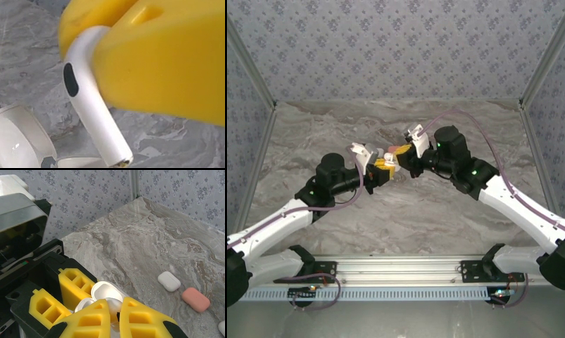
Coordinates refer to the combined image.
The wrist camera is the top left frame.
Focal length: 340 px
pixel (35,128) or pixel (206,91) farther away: pixel (35,128)
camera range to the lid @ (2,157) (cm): 7
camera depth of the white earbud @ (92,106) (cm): 7
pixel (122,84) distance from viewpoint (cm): 7
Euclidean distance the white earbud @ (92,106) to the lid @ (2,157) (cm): 2
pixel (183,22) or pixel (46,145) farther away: pixel (46,145)
